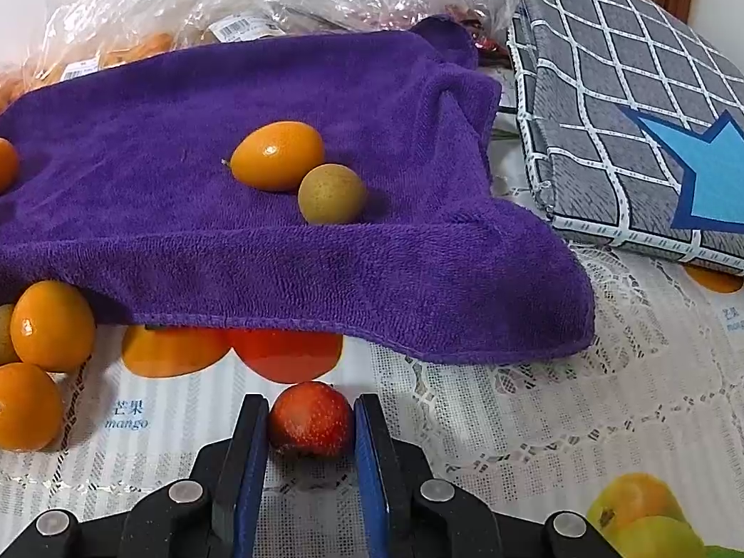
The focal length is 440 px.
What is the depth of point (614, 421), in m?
0.112
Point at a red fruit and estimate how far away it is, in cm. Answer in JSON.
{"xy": [310, 419], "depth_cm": 10.9}
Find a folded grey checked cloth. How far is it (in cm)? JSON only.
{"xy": [659, 97], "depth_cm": 19.8}
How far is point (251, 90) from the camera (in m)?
0.274
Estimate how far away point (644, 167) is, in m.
0.163
